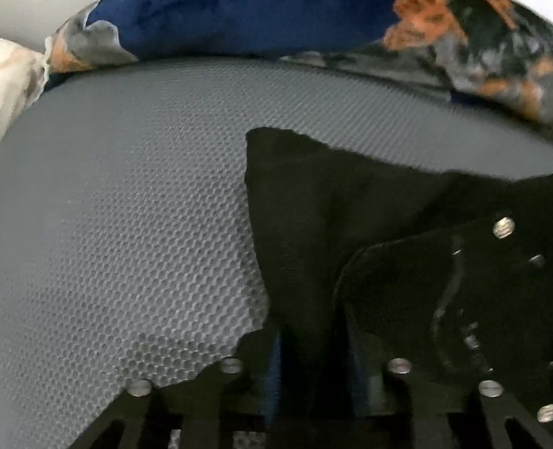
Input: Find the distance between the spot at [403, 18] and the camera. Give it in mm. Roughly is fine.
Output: 195 mm
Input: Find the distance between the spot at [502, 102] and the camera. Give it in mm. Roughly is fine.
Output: 224 mm
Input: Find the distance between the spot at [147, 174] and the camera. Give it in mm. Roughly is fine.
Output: 203 mm
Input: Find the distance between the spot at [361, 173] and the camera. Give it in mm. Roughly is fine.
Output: 147 mm
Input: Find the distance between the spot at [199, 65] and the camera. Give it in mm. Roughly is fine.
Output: 273 mm
